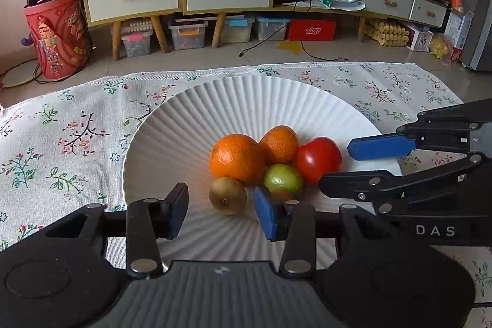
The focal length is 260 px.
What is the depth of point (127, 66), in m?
1.01
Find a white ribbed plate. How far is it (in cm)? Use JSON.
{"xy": [194, 115], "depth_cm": 22.7}
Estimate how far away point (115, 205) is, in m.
0.18
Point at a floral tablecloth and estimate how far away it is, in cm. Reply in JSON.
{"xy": [55, 143], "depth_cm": 22.3}
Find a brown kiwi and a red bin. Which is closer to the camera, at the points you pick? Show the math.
Brown kiwi: pixel (228, 195), depth ≈ 16.7 cm
Red bin: pixel (58, 34), depth ≈ 84.8 cm
Comparison: 16.7 < 84.8
Answer: brown kiwi
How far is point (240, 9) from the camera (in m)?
1.01
